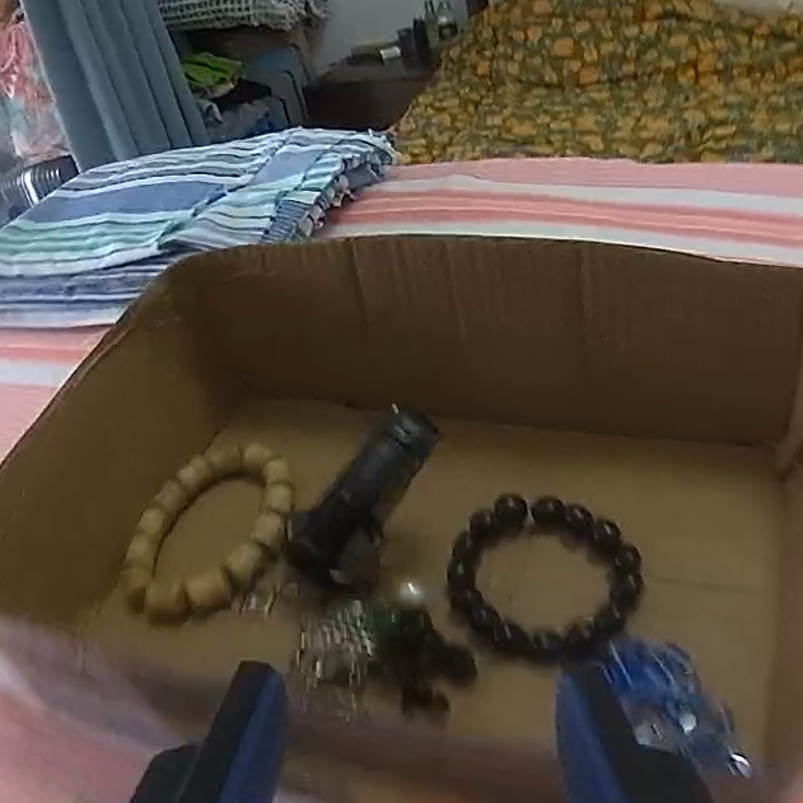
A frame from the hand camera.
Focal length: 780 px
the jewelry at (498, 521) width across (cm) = 7.4
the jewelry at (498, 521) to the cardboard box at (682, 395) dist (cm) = 9.5
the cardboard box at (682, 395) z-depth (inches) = 12.4
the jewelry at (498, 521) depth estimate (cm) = 30.9
